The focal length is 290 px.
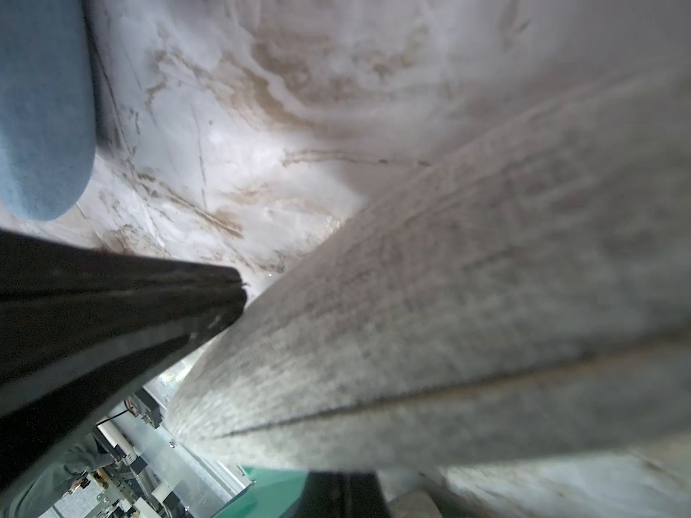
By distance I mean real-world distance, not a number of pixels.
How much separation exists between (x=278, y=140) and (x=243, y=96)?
1.9 cm

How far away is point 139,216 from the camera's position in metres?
0.18

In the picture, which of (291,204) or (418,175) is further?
(291,204)

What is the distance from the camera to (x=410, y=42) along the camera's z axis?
7.2 centimetres

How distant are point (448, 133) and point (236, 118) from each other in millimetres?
78

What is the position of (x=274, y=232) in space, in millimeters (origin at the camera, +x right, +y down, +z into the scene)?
(-31, -11, 125)

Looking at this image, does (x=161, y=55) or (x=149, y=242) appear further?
(x=149, y=242)

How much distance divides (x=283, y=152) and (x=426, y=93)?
53 mm

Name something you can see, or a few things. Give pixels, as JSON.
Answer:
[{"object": "case", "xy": [471, 292]}]

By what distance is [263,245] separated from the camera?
133 mm

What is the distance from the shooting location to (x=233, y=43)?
0.10m

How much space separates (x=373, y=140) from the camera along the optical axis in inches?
3.43

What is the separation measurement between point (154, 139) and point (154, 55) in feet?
0.12

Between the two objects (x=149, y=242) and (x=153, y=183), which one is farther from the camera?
(x=149, y=242)

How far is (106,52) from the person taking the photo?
129 mm

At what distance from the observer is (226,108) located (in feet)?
0.36

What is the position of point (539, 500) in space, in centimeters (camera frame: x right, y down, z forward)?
(7.8, 9.0, 11.8)

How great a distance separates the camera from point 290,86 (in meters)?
0.09
